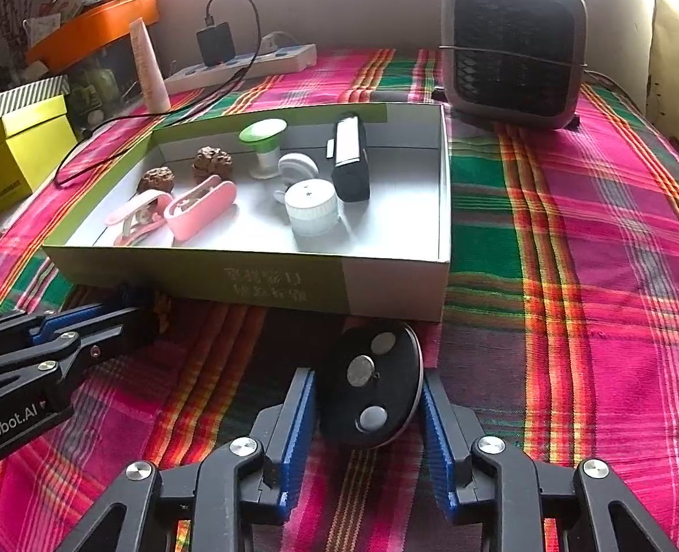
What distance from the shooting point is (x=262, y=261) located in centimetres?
13.1

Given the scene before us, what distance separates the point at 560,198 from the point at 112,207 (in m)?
0.31

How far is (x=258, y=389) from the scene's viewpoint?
0.13 meters

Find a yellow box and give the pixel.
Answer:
(7, 168)

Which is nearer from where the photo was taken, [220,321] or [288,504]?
[288,504]

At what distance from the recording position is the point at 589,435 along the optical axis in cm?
9.6

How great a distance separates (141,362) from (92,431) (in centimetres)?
4.4

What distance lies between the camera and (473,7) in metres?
0.19

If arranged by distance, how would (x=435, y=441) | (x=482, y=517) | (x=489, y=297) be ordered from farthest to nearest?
(x=489, y=297), (x=435, y=441), (x=482, y=517)

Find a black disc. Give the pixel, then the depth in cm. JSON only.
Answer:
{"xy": [371, 393], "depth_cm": 10.5}

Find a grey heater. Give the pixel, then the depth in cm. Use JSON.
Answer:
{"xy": [515, 58], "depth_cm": 20.5}

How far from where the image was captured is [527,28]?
185mm

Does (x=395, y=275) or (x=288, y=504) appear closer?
(x=288, y=504)

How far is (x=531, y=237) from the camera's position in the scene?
0.540 ft

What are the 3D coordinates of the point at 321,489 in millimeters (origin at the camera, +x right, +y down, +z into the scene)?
(-7, 71, 103)

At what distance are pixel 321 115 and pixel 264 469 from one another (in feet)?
0.71

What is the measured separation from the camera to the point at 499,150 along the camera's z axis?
0.23 meters

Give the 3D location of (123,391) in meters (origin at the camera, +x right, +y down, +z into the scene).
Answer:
(-0.101, 0.052, 0.137)

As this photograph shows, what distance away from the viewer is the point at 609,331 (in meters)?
0.12

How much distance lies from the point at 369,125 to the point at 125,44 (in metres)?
0.57
